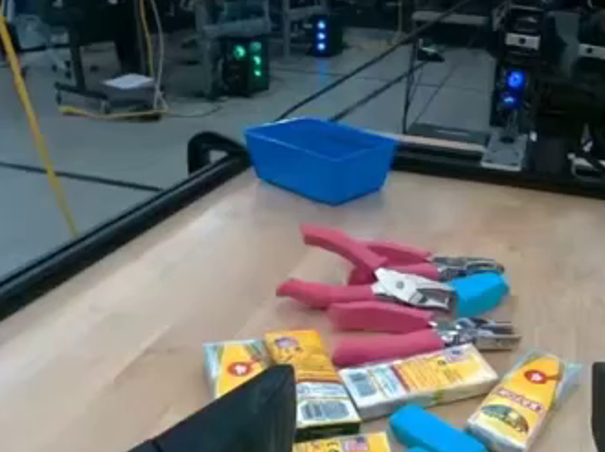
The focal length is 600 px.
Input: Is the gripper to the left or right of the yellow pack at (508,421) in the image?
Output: Left.
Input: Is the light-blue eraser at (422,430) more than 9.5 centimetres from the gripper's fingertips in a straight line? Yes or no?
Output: Yes.
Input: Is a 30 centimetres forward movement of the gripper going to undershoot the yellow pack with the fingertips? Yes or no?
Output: No.
